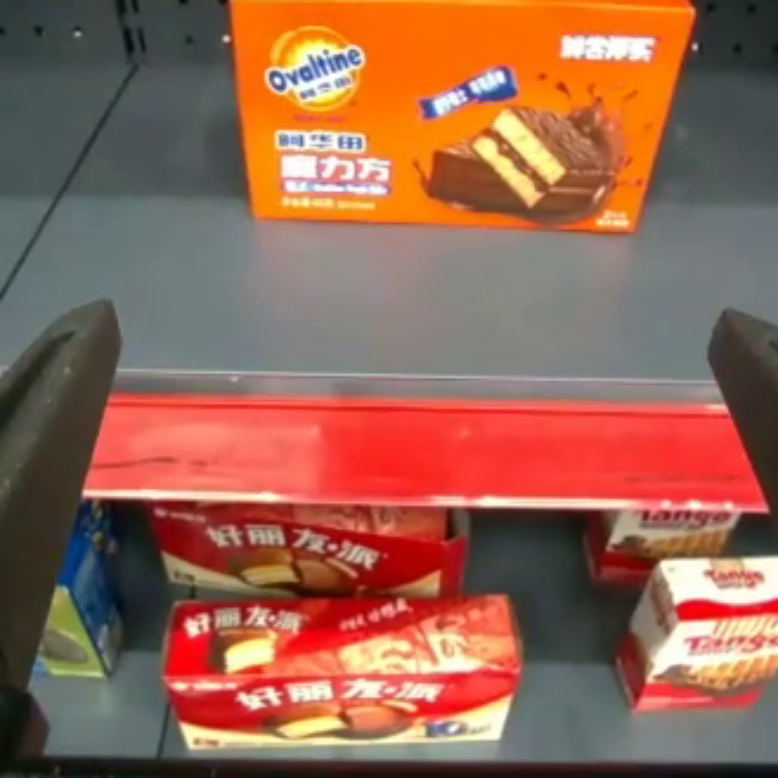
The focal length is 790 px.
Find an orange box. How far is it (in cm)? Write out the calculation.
Pixel: (455, 93)
Endpoints: (240, 94), (670, 103)
Apparent size = √((670 − 240)² + (103 − 94)²) = 430 px
True size ≈ 18.0 cm
Depth = focal length × true size ÷ apparent size = 790 × 18.0 ÷ 430 = 33.1 cm
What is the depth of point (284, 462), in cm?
29.3
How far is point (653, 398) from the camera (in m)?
0.298
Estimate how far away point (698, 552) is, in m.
0.670
